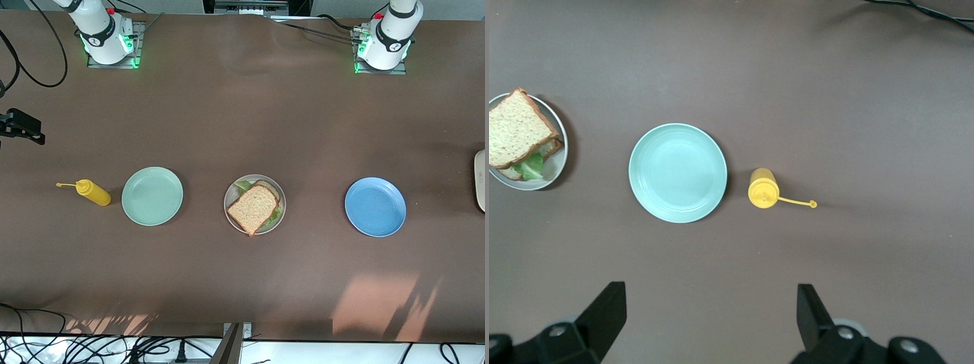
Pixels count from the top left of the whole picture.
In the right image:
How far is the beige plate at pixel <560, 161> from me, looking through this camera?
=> The beige plate at pixel <560, 161> appears at a camera distance of 612 mm.
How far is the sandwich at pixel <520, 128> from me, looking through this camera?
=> The sandwich at pixel <520, 128> appears at a camera distance of 552 mm.
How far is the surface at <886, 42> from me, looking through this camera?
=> The surface at <886, 42> appears at a camera distance of 525 mm.
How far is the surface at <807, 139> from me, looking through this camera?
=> The surface at <807, 139> appears at a camera distance of 566 mm.
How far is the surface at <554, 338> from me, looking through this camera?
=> The surface at <554, 338> appears at a camera distance of 100 mm.
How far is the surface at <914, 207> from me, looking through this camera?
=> The surface at <914, 207> appears at a camera distance of 570 mm.
